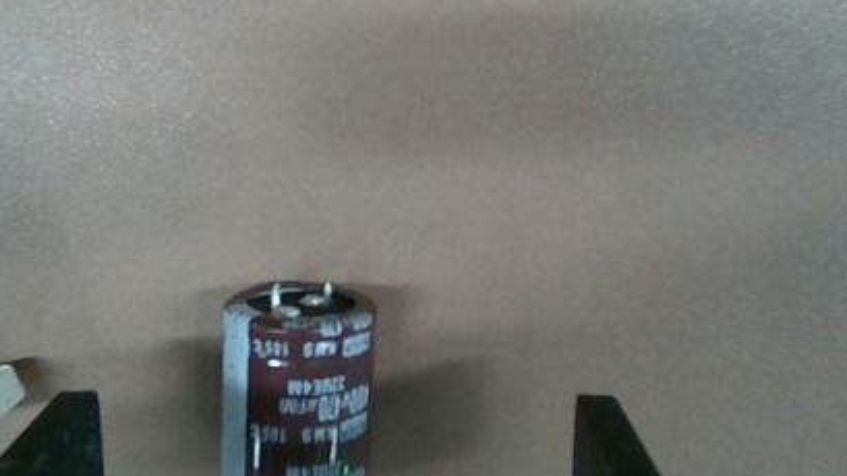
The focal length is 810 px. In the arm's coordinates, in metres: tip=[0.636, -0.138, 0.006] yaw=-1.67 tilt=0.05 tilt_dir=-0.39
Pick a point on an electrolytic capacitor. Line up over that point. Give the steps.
Electrolytic capacitor: pixel (299, 423)
Spot straight below the gripper: (337, 438)
Gap right in the image: about -0.006 m
Gap up in the image: about 0.009 m
Image right, in the arm's axes = (cos(yaw), sin(yaw)) = (cos(-1.67), sin(-1.67)) = (-0.099, -0.995)
Image up, in the arm's axes = (-sin(yaw), cos(yaw)) = (0.995, -0.099)
Move = gap right * image right + gap up * image up = -0.006 * (-0.099, -0.995) + 0.009 * (0.995, -0.099) = (0.010, 0.005) m
Goal = tip + move = (0.636, -0.138) + (0.010, 0.005) = (0.646, -0.133) m
Length of the move = sqrt(0.010^2 + 0.005^2) = 0.011 m
Lined up before moving (within 0.02 m)? 0.011 < 0.02, so yes
